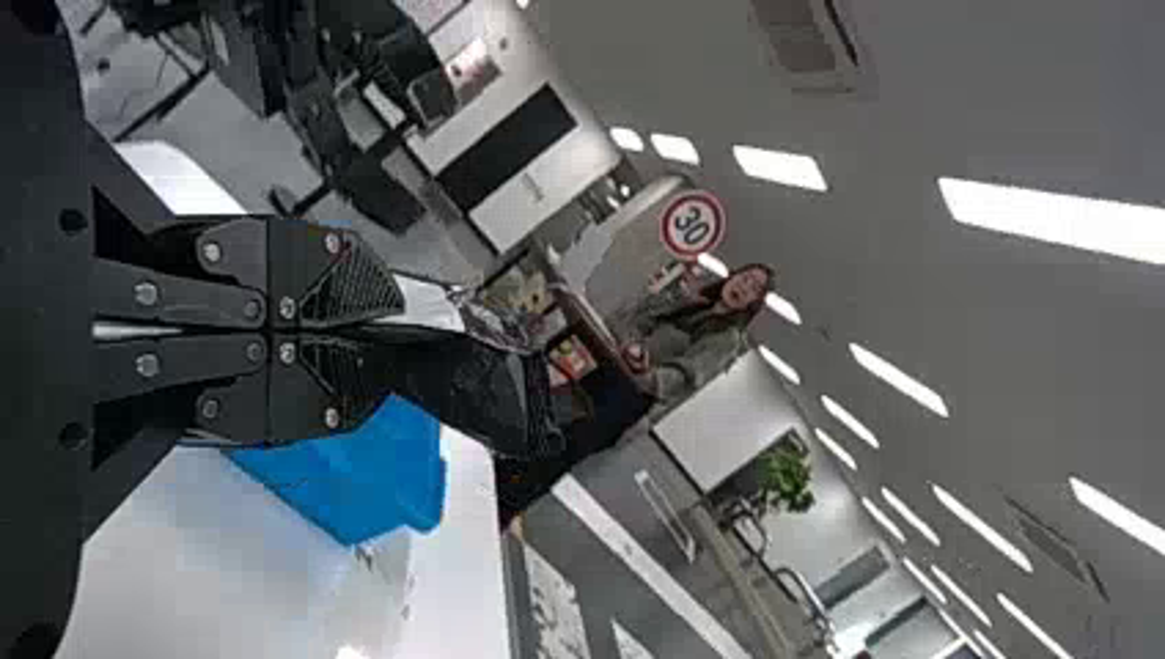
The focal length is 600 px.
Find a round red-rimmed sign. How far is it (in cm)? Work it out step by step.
Pixel: (693, 223)
Edge pixels: (662, 241), (722, 207)
Apparent size = √((722 − 662)² + (241 − 207)²) = 69 px
True size ≈ 46.3 cm
Distance = focal length × true size ÷ apparent size = 600 × 46.3 ÷ 69 = 402.6 cm
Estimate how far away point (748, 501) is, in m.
7.590
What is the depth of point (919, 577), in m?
7.367
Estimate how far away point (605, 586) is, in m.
3.471
